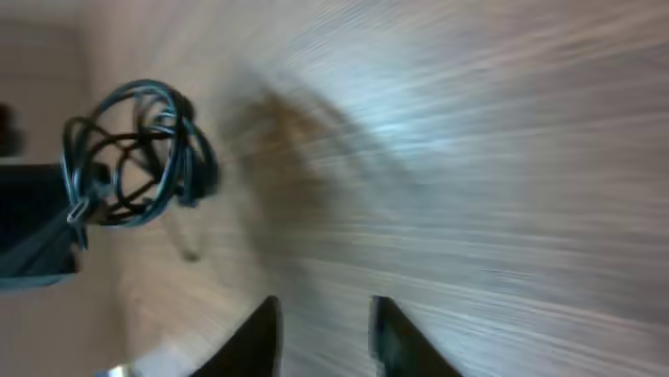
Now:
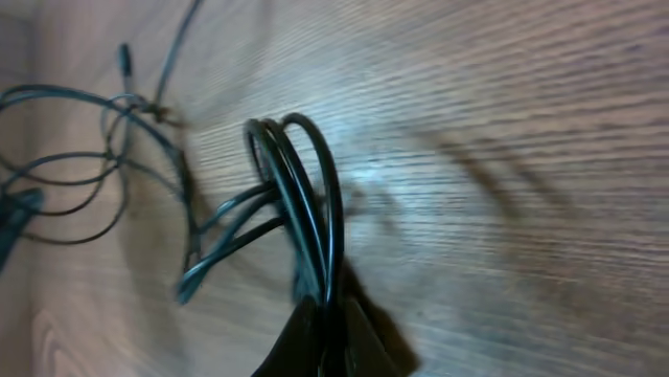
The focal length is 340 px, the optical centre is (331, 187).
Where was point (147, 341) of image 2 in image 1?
[206, 281]
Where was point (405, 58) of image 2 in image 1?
[352, 35]
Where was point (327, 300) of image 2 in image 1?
on the gripper
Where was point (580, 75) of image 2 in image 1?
[454, 37]
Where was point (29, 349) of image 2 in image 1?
[118, 308]
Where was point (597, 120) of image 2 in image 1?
[465, 67]
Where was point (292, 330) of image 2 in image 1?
on the gripper
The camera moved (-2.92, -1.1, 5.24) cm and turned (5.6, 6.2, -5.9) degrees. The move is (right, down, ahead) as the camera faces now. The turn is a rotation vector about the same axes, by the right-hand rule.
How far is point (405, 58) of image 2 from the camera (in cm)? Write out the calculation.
Same point in image 1: (352, 35)
Lens distortion: small
With the camera's turn undone = (352, 35) rotated by (-5.6, -6.2, 5.9) degrees = (328, 75)
Disparity in x = 328 − 405 = -77 px
Pixels from centre = 328 − 331 = -3 px
Depth = (focal length × move right − pixels from centre × move ahead) ÷ disparity = (340 × (-2.92) − (-3) × 5.24) ÷ (-77) = (-992.8 − (-15.72)) ÷ (-77) = -977.08 ÷ (-77) = 12.7 cm
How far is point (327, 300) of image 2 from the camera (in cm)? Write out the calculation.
Same point in image 1: it moves with the camera, so can't triangulate
Depth ≈ 8.7 cm
